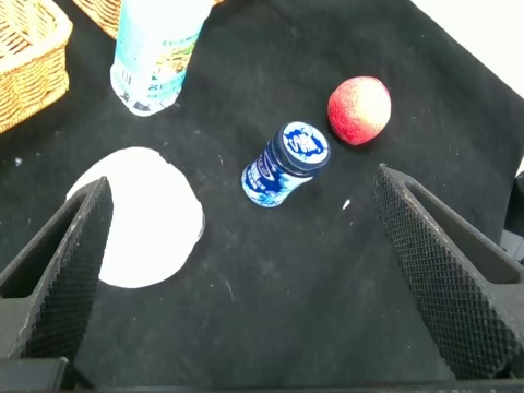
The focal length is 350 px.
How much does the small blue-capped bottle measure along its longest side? 8.7 centimetres
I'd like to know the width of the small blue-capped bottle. 4.3 centimetres
